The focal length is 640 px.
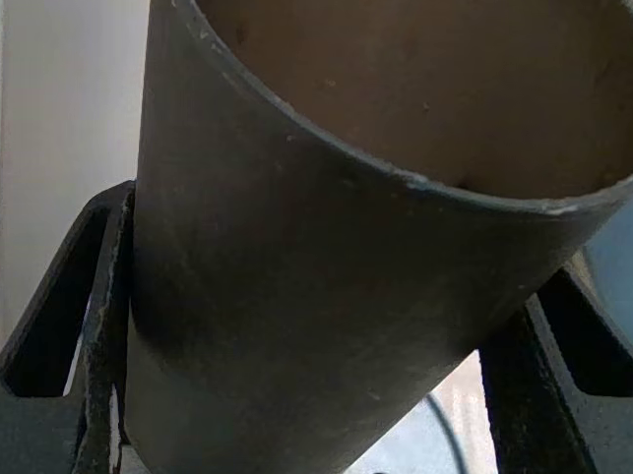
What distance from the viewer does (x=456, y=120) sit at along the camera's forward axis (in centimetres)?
15.3

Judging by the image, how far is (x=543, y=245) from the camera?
0.298 feet

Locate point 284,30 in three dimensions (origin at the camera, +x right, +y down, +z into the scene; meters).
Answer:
(-0.008, -0.048, 0.147)

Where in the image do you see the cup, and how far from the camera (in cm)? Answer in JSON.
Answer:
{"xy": [352, 241], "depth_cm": 8.6}

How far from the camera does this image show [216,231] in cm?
9.7

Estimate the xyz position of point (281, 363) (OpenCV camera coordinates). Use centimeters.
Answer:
(-0.7, 2.2, 11.3)

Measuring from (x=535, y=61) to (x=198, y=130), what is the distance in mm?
81

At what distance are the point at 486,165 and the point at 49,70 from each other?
0.094 metres

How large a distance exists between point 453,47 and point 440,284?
0.076 m

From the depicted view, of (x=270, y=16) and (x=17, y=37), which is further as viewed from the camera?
(x=270, y=16)

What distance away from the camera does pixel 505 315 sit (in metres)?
0.111

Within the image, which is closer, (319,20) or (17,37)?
(17,37)

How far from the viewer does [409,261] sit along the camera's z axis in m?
0.088

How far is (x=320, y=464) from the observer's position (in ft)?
0.493

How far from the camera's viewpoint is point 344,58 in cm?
15.6

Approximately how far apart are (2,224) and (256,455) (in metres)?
0.075

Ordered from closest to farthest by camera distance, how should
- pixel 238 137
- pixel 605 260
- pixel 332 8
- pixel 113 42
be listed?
pixel 238 137, pixel 113 42, pixel 332 8, pixel 605 260

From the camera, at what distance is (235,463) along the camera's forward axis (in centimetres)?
15.0
